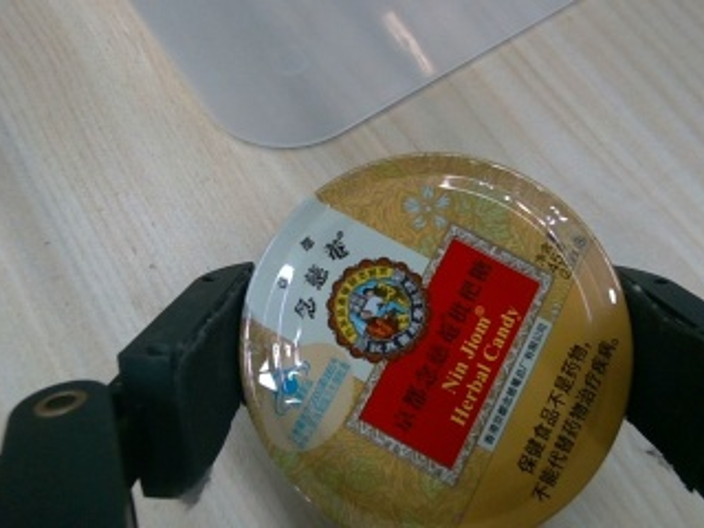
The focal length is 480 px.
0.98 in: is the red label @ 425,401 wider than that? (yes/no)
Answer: no
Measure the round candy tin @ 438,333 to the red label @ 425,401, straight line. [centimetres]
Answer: approx 1.1 cm
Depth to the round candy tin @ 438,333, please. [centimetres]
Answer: 7.5 cm from the camera.
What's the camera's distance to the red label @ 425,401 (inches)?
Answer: That's 2.9 in.
